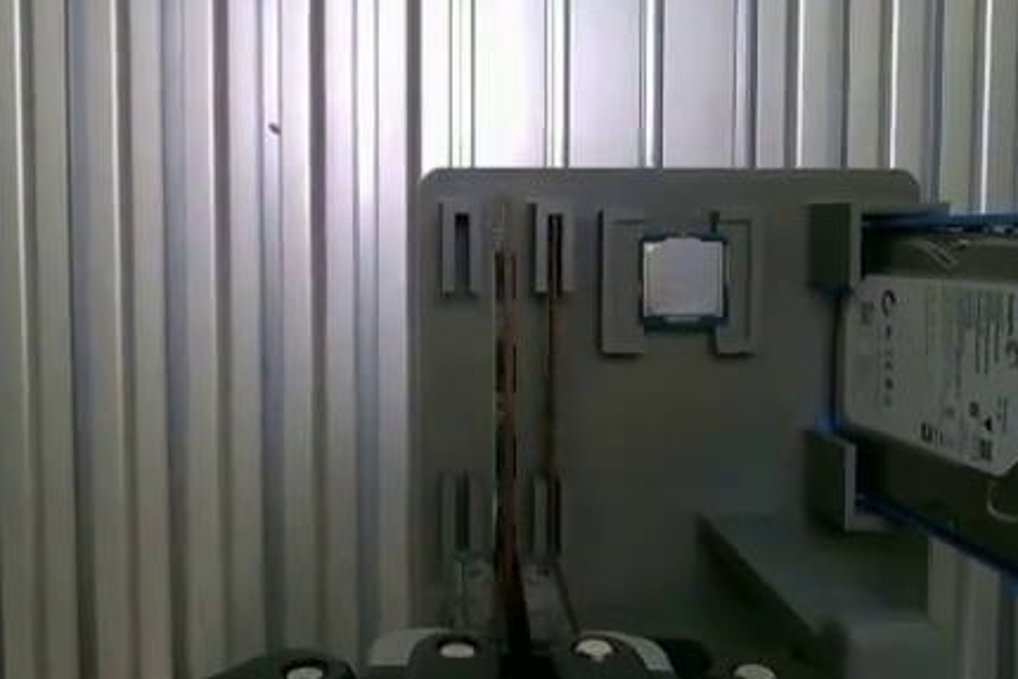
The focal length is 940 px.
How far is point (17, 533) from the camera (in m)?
0.391
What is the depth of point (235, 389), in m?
0.389
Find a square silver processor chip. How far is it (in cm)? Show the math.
Position in the image: (680, 266)
Endpoints: (683, 237), (683, 322)
Span in pixels = 322 - 237 = 85 px
True span ≈ 3.4 cm
Distance = focal length · true span / span in pixels = 940 · 3.4 / 85 = 37.6 cm
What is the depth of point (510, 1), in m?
0.382
